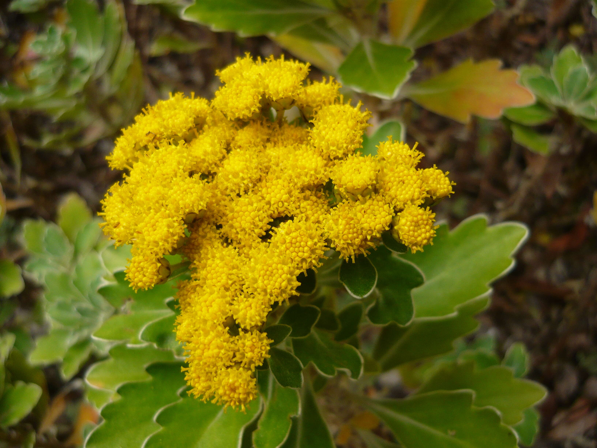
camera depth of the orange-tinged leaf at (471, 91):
12.5cm
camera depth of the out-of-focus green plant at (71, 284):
14.0cm
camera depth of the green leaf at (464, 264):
11.6cm
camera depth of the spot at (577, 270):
16.2cm
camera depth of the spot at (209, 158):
9.3cm
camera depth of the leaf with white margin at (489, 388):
12.1cm
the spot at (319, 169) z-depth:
8.9cm
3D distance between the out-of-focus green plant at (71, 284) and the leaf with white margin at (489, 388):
9.5cm
